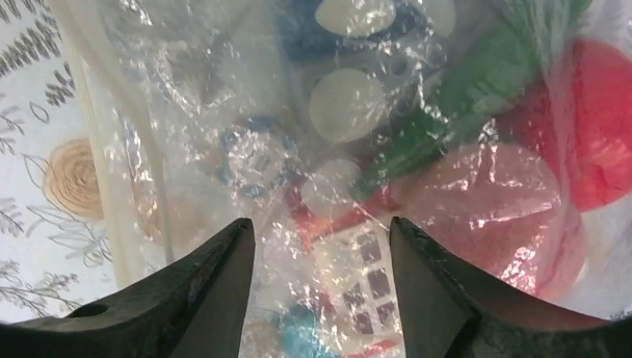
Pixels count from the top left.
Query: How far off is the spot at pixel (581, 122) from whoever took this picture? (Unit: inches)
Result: 6.8 inches
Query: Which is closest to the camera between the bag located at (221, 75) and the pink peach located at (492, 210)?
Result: The pink peach
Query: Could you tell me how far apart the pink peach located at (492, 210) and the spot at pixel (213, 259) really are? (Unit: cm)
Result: 11.0 centimetres
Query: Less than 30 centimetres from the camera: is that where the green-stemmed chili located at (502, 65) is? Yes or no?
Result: Yes
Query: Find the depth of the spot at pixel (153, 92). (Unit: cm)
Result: 19.8 centimetres
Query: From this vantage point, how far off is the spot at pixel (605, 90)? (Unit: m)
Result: 0.172 metres
